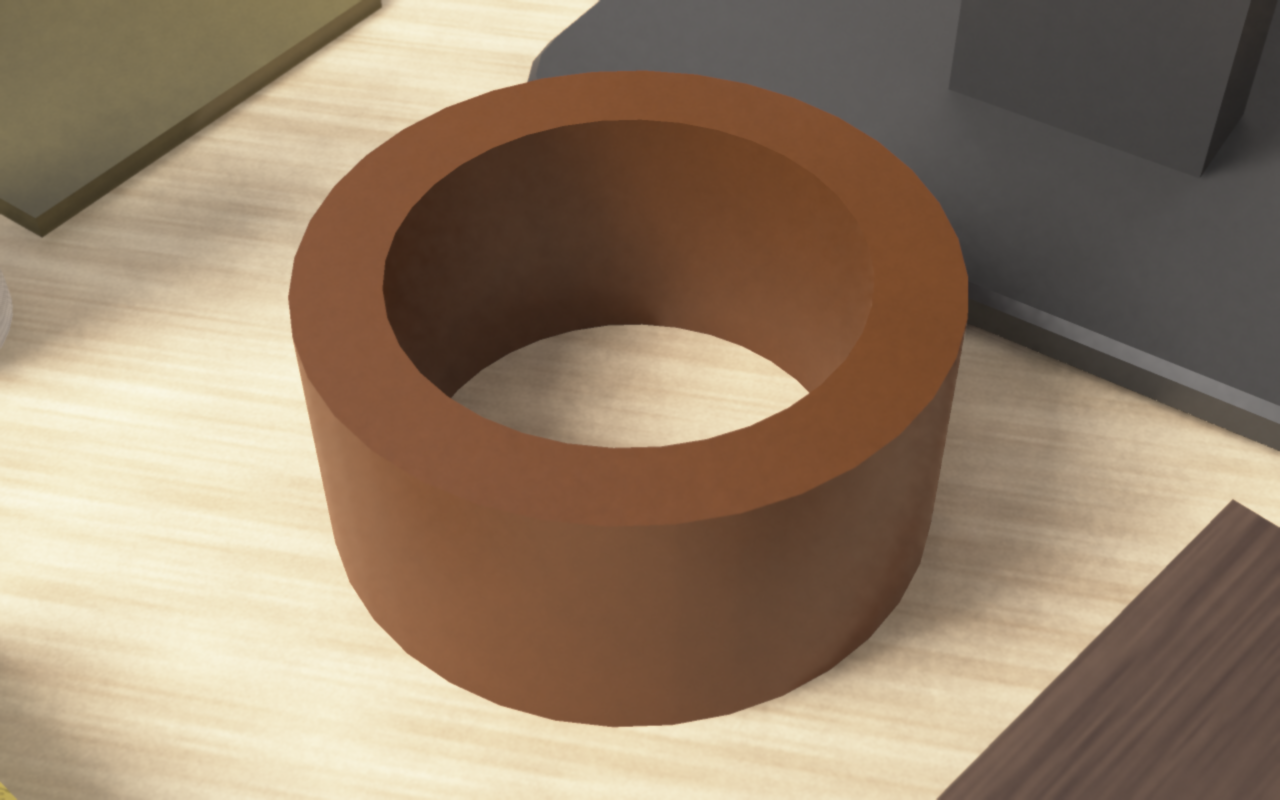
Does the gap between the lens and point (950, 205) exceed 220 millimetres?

yep

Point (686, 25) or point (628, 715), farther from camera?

point (686, 25)

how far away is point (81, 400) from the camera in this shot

roughly 315 millimetres

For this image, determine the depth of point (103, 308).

roughly 332 millimetres

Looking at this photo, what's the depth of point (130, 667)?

roughly 274 millimetres

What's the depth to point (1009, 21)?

roughly 344 millimetres

